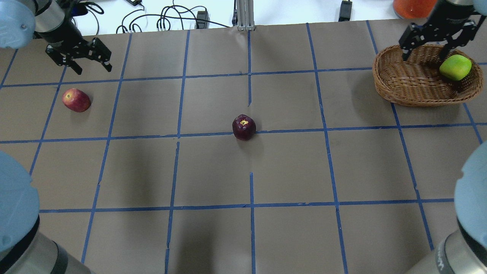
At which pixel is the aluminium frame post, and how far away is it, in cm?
(245, 8), 97.3 cm
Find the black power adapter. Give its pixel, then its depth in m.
(345, 8), 1.172 m
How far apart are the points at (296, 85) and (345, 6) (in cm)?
54.0
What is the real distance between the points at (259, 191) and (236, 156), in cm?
13.7
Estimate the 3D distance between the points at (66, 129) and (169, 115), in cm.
36.2
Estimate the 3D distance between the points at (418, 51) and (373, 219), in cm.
60.4
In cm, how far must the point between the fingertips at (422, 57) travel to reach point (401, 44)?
9.1
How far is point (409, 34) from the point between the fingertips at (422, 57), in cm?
11.2
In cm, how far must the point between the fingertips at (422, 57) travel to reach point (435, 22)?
13.0
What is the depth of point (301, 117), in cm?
89.8
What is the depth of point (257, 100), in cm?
93.6
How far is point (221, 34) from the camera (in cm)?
107.6
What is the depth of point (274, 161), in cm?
83.8
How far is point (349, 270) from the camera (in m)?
0.703
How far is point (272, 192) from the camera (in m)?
0.798
